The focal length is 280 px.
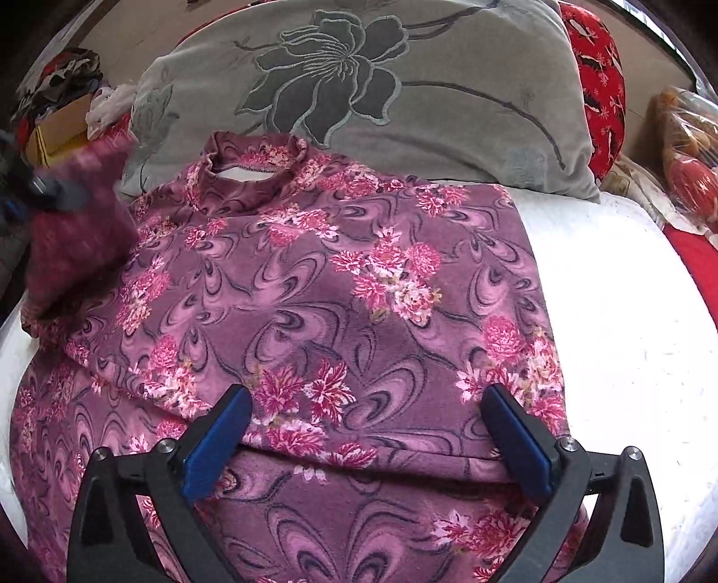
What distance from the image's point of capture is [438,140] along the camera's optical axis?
21.0 centimetres

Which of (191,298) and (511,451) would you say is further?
(191,298)

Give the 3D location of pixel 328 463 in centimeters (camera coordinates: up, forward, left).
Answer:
(-5.9, 9.0, 1.2)

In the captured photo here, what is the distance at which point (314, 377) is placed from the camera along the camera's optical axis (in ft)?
0.377

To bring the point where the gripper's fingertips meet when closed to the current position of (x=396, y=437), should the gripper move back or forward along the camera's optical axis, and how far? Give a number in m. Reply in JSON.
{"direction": "back", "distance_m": 0.037}

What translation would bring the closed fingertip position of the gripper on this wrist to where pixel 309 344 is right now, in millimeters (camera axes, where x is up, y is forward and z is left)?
(18, -5, 25)

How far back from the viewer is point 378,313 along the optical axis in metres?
0.132

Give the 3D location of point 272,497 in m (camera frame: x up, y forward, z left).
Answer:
(-0.073, 0.082, 0.034)

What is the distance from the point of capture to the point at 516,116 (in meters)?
0.181

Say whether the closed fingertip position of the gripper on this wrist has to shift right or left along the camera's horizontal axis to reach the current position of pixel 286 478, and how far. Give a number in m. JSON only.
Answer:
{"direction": "left", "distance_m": 0.030}

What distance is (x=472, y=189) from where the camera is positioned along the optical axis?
0.565ft

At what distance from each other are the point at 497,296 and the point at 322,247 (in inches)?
4.02

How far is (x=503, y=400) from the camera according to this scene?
8.8 cm

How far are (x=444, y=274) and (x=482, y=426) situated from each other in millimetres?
80

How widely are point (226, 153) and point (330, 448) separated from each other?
269mm

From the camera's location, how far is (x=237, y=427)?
0.090 metres

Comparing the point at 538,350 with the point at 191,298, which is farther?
the point at 191,298

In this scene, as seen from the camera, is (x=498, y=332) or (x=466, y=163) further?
(x=466, y=163)

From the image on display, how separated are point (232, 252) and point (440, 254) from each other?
0.429 ft

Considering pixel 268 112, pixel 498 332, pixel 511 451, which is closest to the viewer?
pixel 511 451

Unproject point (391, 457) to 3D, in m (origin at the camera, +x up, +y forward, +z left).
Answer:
(-0.054, 0.086, -0.010)

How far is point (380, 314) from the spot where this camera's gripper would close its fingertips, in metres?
0.033

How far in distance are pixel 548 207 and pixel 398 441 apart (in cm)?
24.0

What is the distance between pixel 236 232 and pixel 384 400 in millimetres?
149

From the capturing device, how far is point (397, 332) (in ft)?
0.416

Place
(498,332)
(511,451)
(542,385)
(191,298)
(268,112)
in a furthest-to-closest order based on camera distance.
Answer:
(268,112)
(191,298)
(498,332)
(542,385)
(511,451)

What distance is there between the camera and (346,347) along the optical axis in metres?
0.123
